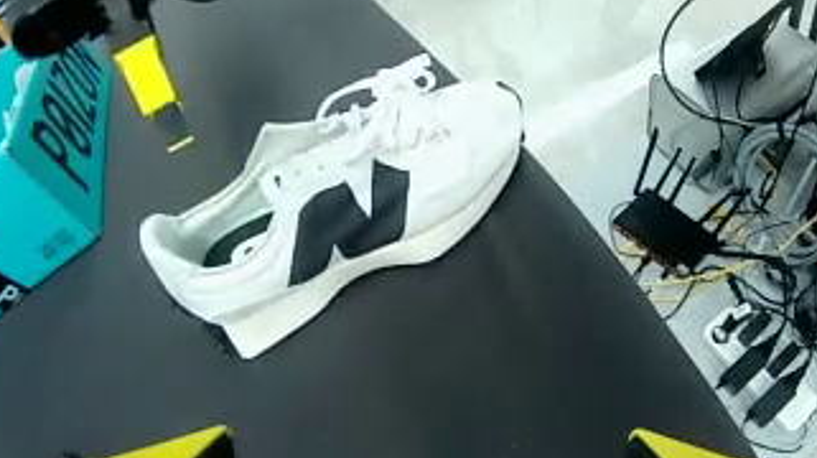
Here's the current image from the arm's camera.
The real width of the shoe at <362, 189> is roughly 11.6 cm.
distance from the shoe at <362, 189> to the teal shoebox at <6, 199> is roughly 38.3 cm
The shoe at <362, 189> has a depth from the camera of 35.1 cm.
